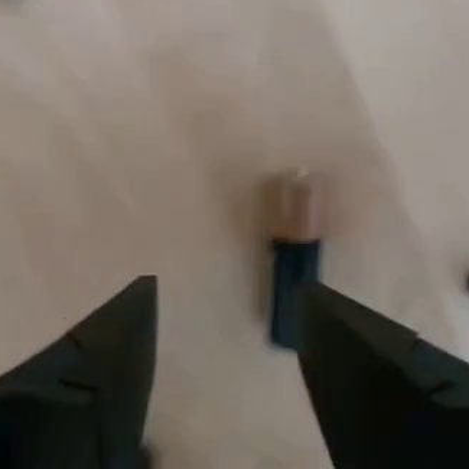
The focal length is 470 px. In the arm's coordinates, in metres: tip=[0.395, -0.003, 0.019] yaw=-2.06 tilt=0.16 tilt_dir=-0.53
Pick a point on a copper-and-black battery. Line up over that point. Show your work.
Copper-and-black battery: pixel (289, 256)
Where the gripper would land: (223, 266)
Gap right in the picture ≈ 0.018 m
Gap up in the picture ≈ 0.003 m
Picture right, in the arm's axes = (cos(yaw), sin(yaw)) = (cos(-2.06), sin(-2.06)) = (-0.470, -0.883)
Picture up, in the arm's axes = (-sin(yaw), cos(yaw)) = (0.883, -0.470)
Move = gap right * picture right + gap up * picture up = 0.018 * (-0.470, -0.883) + 0.003 * (0.883, -0.470) = (-0.006, -0.017) m
Target = tip + move = (0.395, -0.003) + (-0.006, -0.017) = (0.389, -0.020) m
Distance to move = sqrt((-0.006)^2 + (-0.017)^2) = 0.018 m
Lined up to begin with (within 0.02 m)? 0.018 < 0.02, so yes
